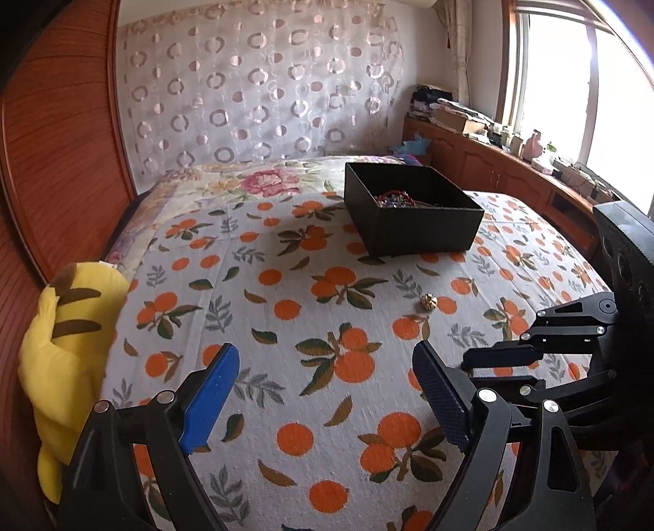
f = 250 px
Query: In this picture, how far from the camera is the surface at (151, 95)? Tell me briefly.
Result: I'd say 117.6 centimeters.
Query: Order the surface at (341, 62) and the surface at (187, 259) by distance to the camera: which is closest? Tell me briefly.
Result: Closer: the surface at (187, 259)
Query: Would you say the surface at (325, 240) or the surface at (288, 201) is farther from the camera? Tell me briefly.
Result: My answer is the surface at (288, 201).
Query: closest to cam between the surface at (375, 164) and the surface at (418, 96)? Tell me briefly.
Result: The surface at (375, 164) is closest.
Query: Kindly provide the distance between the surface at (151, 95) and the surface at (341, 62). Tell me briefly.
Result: Close to 151.5 centimeters.
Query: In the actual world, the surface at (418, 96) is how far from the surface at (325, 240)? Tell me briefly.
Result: It's about 226.9 centimeters.
